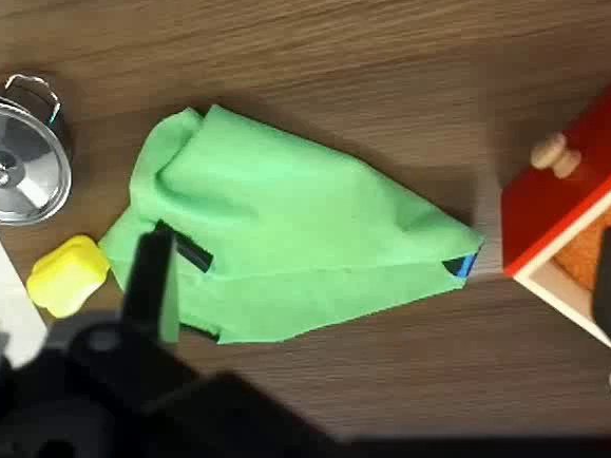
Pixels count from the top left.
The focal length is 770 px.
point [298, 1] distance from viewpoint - 45.7 cm.
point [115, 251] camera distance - 57.0 cm.
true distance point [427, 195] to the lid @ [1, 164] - 28.8 cm.
